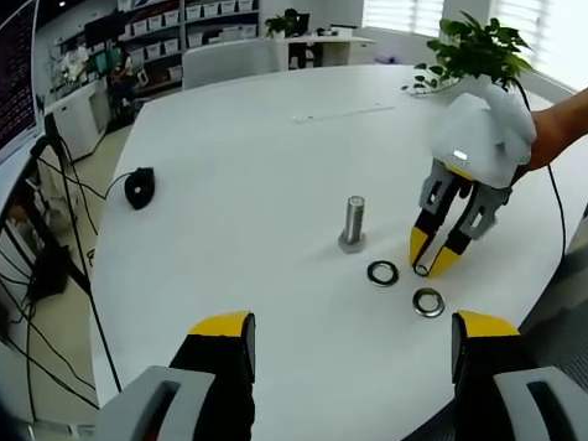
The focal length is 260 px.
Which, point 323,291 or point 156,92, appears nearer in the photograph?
point 323,291

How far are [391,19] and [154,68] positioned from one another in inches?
141.47

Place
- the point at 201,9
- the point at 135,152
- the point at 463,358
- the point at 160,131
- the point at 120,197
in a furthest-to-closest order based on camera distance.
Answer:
the point at 201,9, the point at 160,131, the point at 135,152, the point at 120,197, the point at 463,358

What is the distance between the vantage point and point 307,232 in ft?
1.085

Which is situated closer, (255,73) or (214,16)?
(255,73)

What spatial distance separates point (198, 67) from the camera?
0.916 metres

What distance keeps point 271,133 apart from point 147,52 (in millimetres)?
3962

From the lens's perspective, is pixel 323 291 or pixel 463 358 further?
pixel 323 291

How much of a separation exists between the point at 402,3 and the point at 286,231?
3.899 m

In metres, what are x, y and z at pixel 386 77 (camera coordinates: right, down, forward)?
(0.373, -0.608, 0.943)

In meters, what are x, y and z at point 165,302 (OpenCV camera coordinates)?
(-0.151, 0.094, 0.266)

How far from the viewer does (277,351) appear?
22.4cm

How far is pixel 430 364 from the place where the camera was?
0.194 meters

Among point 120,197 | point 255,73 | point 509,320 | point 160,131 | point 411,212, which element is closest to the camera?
point 509,320

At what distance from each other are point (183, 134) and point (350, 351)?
59.6 centimetres

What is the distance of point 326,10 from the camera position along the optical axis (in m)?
3.752

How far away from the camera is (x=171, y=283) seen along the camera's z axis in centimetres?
28.5

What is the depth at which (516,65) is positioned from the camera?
1.786 feet

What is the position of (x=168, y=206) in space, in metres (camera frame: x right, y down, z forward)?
(-0.202, -0.019, 0.389)

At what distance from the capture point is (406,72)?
1.051 metres

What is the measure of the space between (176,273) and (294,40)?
2.827 meters

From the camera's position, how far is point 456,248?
22.5 centimetres

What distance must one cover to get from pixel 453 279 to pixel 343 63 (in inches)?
119.37
